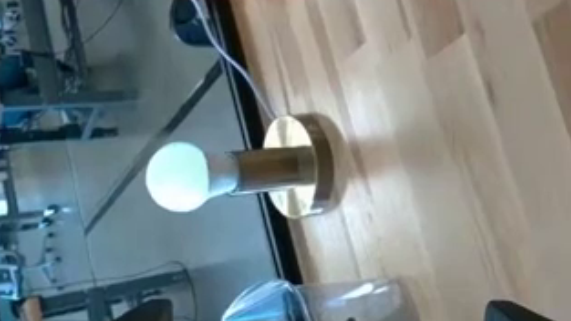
the bulb lamp at (x=232, y=174) camera depth (inches) ... 20.3
point (x=526, y=239) camera depth (inches) ... 14.3
point (x=431, y=61) camera depth (inches) ... 16.6
point (x=123, y=143) camera depth (inches) ... 151.0
point (x=568, y=159) camera depth (inches) ... 13.3
point (x=456, y=254) camera depth (inches) ... 16.2
measured depth of point (x=22, y=259) (inches) ... 169.8
